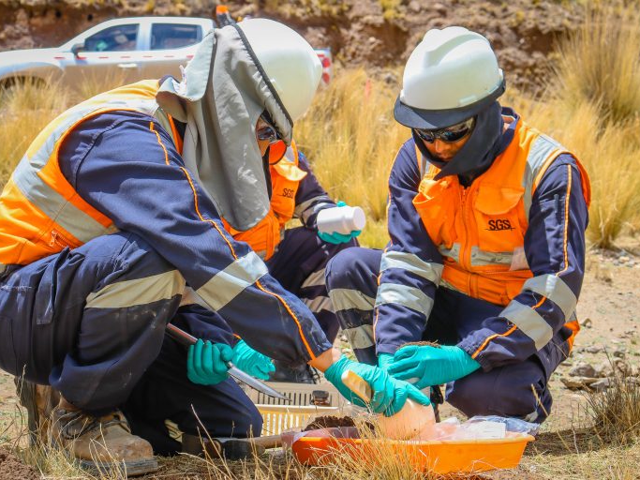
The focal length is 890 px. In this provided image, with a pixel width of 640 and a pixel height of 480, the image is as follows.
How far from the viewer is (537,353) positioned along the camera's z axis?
331 centimetres

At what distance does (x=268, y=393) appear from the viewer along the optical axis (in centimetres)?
316

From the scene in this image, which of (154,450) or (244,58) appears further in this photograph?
(154,450)

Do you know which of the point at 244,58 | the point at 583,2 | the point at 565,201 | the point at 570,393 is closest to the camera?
the point at 244,58

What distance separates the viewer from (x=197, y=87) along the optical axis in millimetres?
2707

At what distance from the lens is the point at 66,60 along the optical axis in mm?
11809

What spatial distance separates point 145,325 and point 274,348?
0.44 m

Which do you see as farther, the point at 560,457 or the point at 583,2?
the point at 583,2

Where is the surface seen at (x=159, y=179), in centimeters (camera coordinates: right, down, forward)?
(-46, -17, 256)

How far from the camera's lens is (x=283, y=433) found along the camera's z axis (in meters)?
3.06

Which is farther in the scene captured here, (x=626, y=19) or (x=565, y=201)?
(x=626, y=19)

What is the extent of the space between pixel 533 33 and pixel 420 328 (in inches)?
556

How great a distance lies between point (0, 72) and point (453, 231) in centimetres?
972

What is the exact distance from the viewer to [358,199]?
22.9ft

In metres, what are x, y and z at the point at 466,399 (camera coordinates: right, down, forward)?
(0.54, 0.59, 3.28)

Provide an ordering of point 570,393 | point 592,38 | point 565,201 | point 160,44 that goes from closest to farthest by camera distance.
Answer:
point 565,201, point 570,393, point 592,38, point 160,44

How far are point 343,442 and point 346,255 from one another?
117 cm

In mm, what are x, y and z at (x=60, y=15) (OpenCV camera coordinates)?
(-4677, -4044, 15946)

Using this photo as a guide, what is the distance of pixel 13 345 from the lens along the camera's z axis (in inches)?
110

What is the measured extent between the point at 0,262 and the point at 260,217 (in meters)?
0.83

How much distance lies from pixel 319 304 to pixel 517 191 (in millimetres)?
1384

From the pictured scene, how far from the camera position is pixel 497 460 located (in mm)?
2671

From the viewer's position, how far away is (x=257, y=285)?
253 cm
